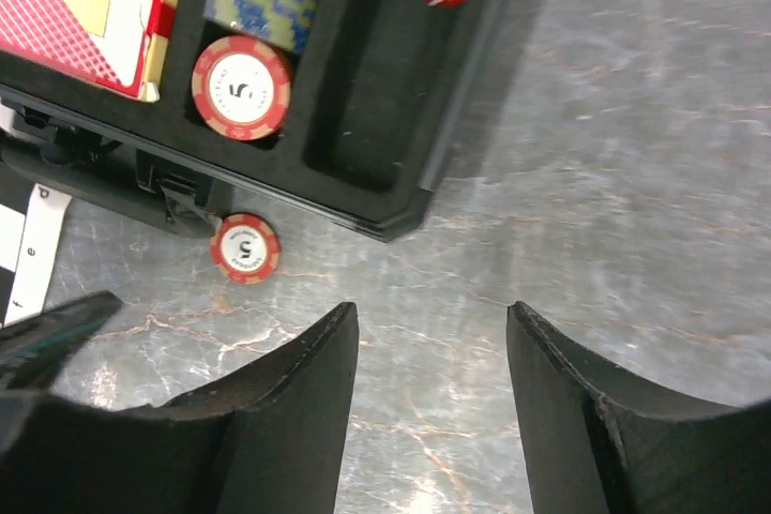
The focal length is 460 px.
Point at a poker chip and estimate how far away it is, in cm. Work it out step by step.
Pixel: (241, 75)
Edges: (193, 76), (289, 100)
Apparent span = sqrt((289 - 193)^2 + (100 - 76)^2) = 99 px
Actual span: about 4.0 cm
Distance from the camera = focal length * actual span / apparent span = 460 * 4.0 / 99 = 18.6 cm
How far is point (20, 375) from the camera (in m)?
0.156
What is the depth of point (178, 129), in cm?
19.0
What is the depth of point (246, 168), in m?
0.193
